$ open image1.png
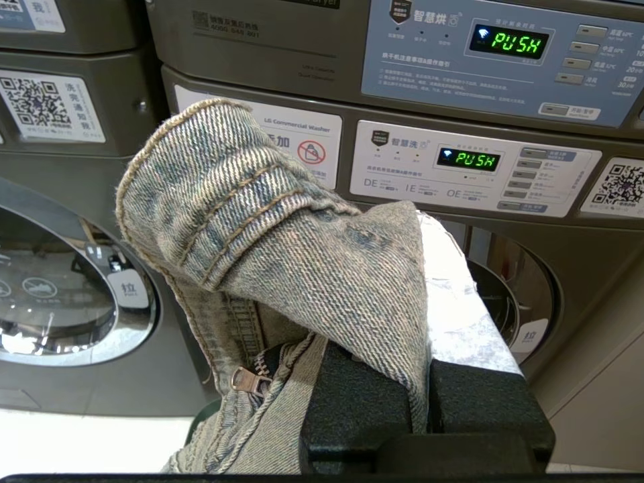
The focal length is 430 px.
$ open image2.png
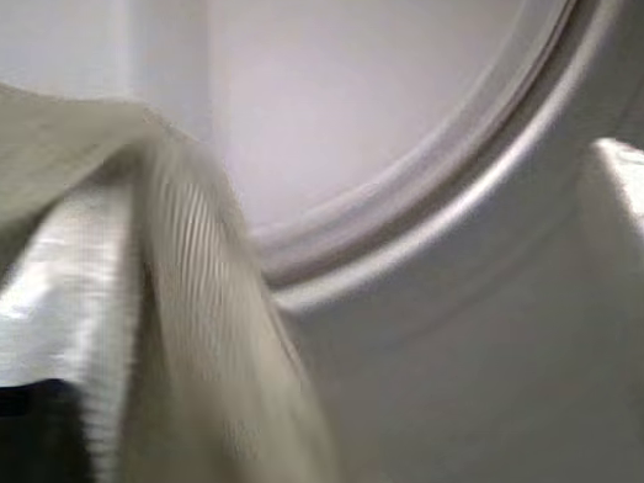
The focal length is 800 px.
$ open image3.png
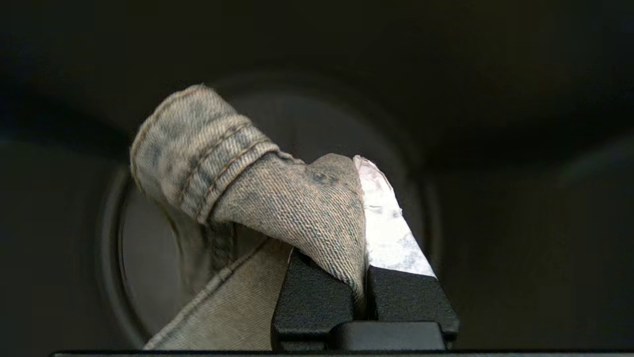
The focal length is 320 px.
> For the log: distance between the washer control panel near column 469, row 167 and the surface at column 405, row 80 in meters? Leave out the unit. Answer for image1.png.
0.133
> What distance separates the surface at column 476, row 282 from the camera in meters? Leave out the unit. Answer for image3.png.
0.621
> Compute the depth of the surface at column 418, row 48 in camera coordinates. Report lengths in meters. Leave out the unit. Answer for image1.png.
0.412
